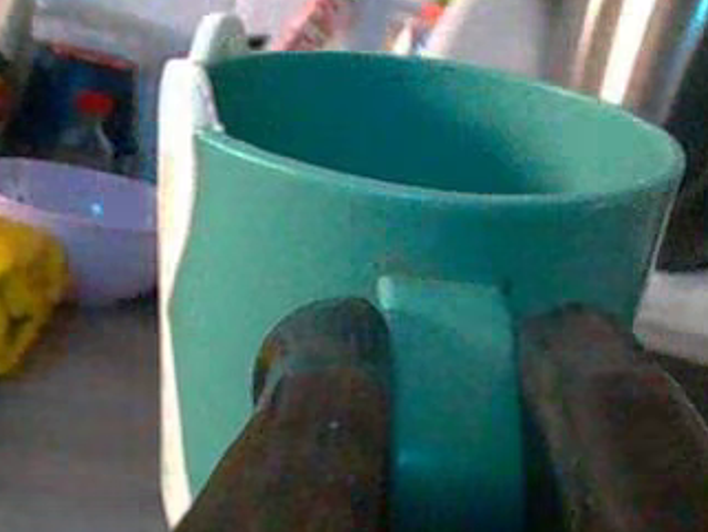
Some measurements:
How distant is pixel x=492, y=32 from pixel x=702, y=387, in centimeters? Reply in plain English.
The 3D distance between pixel x=702, y=387 and pixel x=492, y=32 comes to 24.3 cm.
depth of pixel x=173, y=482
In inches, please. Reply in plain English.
Pixel x=173, y=482 sits 6.0 in from the camera.
